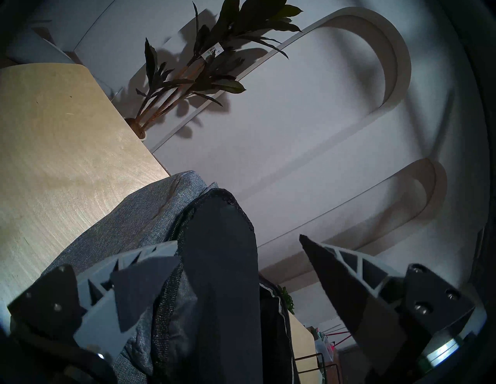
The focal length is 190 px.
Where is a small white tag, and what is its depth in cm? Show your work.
Pixel: (216, 50)
Edges: (203, 59), (221, 46)
Size in the image = √((221 - 203)² + (59 - 46)²) = 22 px
True size ≈ 12.7 cm
Depth = focal length · true size / size in the image = 190 · 12.7 / 22 = 109.7 cm
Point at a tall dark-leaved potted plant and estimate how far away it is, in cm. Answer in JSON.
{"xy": [205, 75], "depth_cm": 112.5}
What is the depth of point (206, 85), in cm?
117.2
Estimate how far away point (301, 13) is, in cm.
100.6
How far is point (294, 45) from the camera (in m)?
1.256
